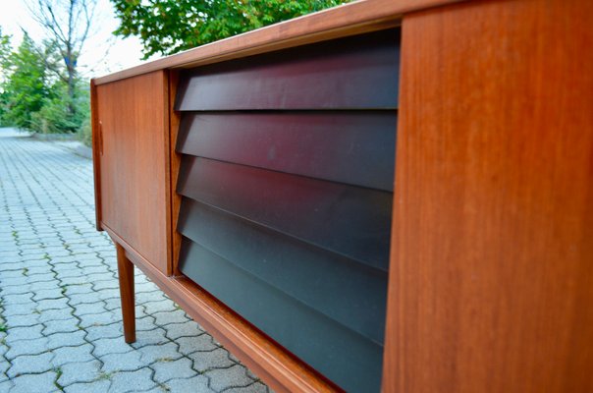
Work out how far the point at (548, 224) is from the wooden edge trim at pixel (173, 172). Answer in centimetres. A rough figure will do.
It's about 90 cm.

If you stretched a string from the black slatted panel at pixel (300, 78) straight to the sideboard side panel at pixel (135, 163), how long would it be, in centimetres? A rough figure will do.
Approximately 67 cm.

Is the sideboard side panel at pixel (135, 163) at a shallower depth than the black slatted panel at pixel (300, 78)? Return a boolean.
False

